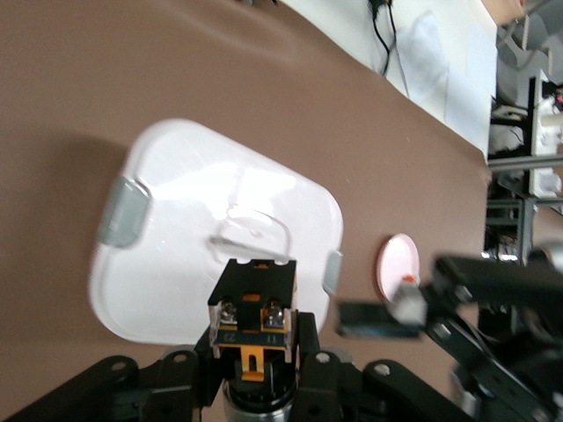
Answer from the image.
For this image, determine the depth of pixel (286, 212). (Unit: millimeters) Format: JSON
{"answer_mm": 459}
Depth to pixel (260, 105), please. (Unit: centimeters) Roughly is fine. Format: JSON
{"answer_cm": 62}
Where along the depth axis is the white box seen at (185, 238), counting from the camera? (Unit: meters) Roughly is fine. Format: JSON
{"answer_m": 0.36}
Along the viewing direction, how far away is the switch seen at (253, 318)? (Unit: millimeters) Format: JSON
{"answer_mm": 115}
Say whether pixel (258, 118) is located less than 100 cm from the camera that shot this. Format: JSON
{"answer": true}
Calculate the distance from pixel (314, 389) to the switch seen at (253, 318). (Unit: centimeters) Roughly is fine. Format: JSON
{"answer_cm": 3}
